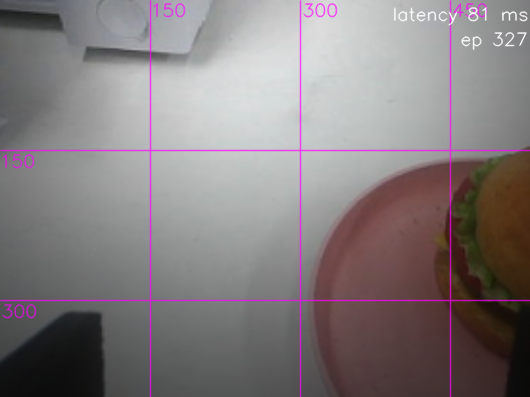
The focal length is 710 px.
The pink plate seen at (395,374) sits 37.2 centimeters from the camera.
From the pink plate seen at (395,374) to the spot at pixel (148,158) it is 21.8 centimeters.
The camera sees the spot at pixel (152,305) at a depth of 40.9 centimeters.
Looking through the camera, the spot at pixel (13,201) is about 46.1 centimeters away.
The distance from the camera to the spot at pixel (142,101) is 51.8 centimeters.
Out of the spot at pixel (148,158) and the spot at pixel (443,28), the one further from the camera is the spot at pixel (443,28).
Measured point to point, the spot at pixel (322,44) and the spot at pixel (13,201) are 25.5 centimeters apart.
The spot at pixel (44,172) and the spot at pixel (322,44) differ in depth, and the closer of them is the spot at pixel (44,172).
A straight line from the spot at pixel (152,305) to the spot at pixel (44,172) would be 13.0 centimeters long.
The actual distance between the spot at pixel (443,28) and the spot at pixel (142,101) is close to 24.8 centimeters.
